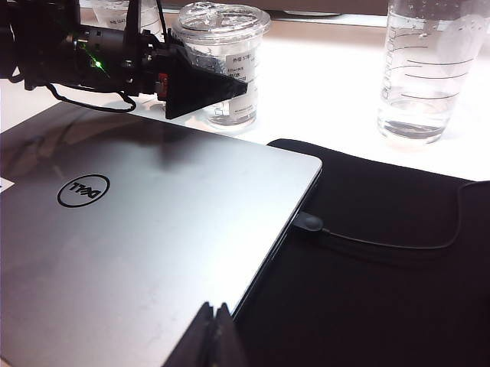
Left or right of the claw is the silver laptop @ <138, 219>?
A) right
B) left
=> B) left
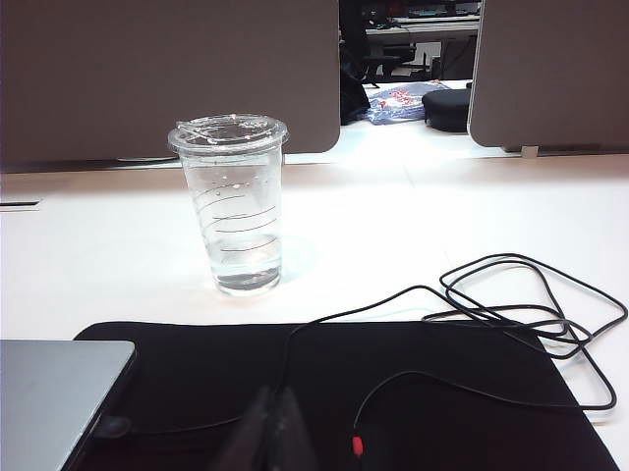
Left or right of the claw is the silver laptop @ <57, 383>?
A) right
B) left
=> B) left
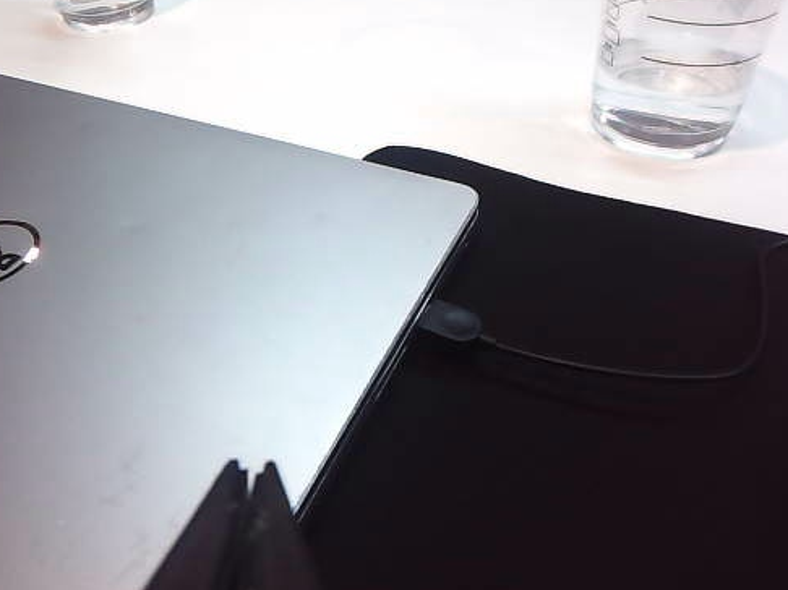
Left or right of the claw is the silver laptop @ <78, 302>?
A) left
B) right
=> A) left
